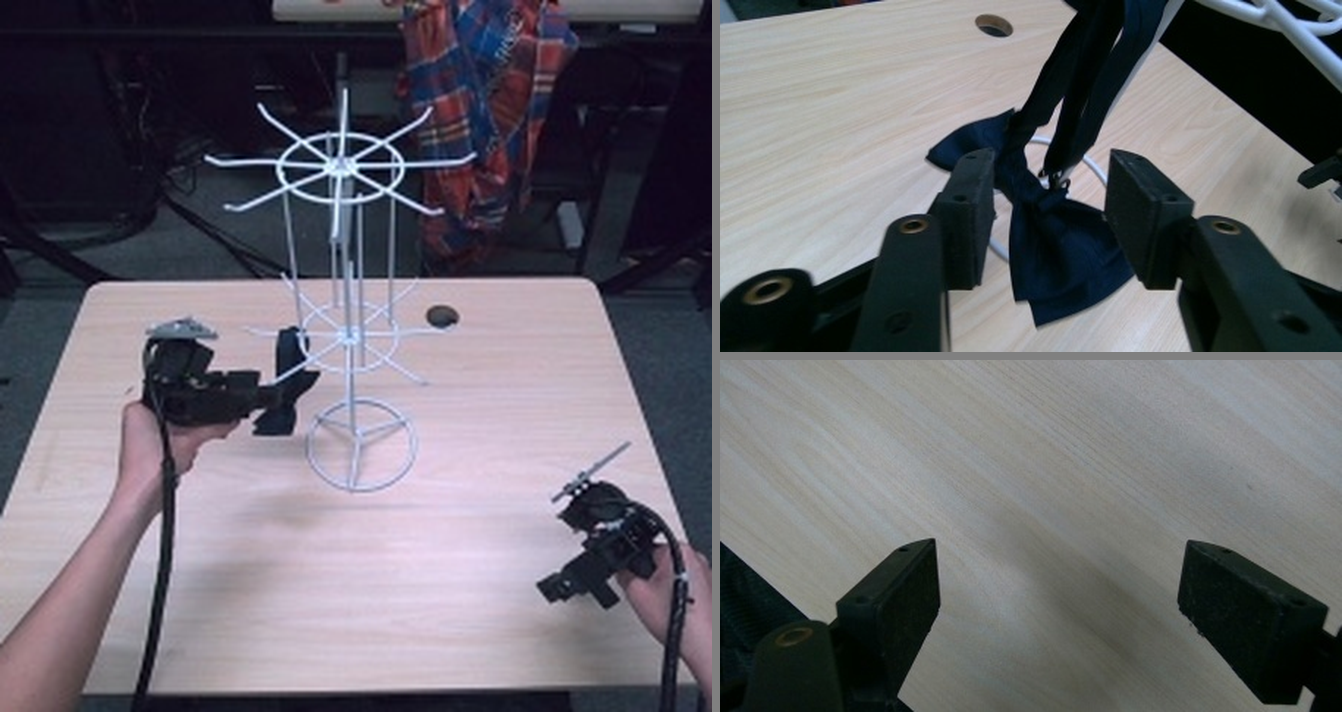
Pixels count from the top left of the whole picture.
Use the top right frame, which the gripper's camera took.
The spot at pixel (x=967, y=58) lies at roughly 35.8 cm from the camera.
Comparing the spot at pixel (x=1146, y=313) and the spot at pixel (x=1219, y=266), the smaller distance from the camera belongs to the spot at pixel (x=1219, y=266).
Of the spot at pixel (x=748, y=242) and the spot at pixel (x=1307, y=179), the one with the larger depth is the spot at pixel (x=1307, y=179).
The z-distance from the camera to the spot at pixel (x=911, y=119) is 28.9 cm.
